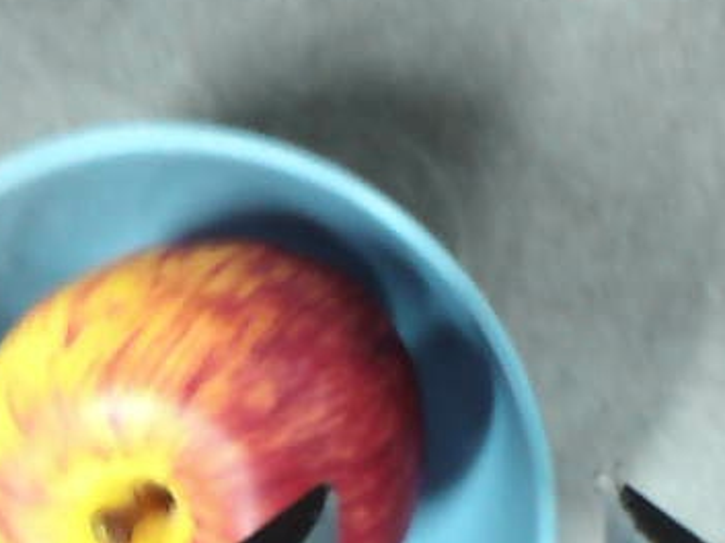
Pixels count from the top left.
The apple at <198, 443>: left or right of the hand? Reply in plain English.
The apple at <198, 443>? left.
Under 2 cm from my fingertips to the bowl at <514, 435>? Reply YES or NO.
NO
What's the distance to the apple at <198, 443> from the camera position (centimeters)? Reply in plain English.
Roughly 13.9 cm.
